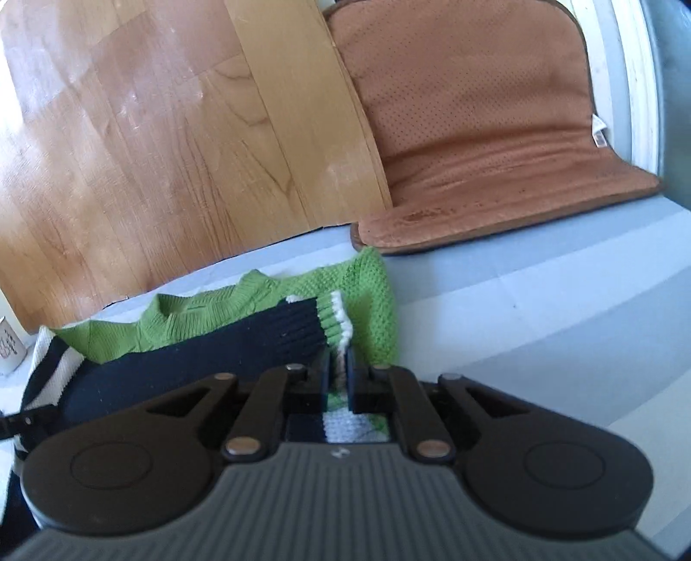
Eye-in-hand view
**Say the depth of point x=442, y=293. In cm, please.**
About 18.7 cm.

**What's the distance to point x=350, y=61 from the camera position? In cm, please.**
The camera is 26.0 cm from point x=350, y=61.

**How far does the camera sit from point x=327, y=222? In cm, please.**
Depth: 33.7 cm.

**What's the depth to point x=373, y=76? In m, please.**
Approximately 0.268 m.

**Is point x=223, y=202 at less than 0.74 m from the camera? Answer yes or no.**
Yes.

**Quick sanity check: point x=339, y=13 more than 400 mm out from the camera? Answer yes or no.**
No.

